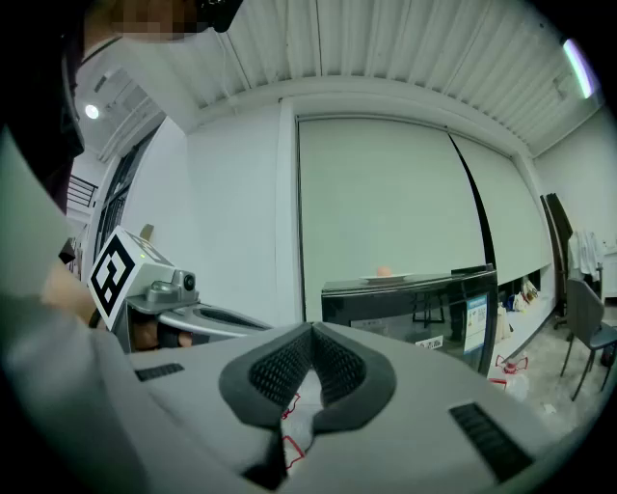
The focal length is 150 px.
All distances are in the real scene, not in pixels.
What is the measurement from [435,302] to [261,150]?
1231mm

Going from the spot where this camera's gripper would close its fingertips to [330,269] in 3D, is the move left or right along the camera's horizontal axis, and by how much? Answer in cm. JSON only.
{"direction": "right", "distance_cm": 11.8}

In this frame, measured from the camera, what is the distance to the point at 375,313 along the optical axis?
0.691 feet

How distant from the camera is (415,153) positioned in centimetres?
98.9

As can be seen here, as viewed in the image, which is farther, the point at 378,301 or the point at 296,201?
the point at 296,201

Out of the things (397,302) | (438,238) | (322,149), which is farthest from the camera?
(322,149)

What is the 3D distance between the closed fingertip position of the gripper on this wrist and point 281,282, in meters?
0.67

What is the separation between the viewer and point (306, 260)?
91.6cm

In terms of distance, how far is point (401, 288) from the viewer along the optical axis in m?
0.22

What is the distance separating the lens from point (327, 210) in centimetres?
96.1

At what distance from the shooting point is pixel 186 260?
0.84 m

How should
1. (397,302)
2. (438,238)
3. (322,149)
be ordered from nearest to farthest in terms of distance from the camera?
(397,302) → (438,238) → (322,149)

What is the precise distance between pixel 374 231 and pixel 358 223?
120 mm

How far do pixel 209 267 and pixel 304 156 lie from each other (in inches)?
42.12

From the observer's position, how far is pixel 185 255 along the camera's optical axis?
847 millimetres

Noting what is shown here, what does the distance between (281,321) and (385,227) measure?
33.77 inches

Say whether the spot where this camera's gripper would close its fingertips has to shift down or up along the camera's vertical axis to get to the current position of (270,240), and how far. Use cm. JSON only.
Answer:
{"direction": "up", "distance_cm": 10.3}

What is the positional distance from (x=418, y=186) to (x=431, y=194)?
0.401ft

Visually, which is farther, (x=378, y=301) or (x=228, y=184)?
(x=228, y=184)

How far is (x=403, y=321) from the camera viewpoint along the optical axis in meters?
0.20

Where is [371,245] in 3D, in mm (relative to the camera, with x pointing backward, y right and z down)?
(-899, 381, -26)

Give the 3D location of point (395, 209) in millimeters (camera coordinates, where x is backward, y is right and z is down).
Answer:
(-925, 585, -279)

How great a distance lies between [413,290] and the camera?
0.21 meters

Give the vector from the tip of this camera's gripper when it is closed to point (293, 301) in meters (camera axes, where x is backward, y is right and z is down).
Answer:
(-0.617, -0.090, 0.214)

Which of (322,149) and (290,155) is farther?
(322,149)

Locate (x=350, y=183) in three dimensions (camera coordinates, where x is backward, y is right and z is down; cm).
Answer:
(-98.2, 27.4, -47.5)

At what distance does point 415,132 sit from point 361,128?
0.59m
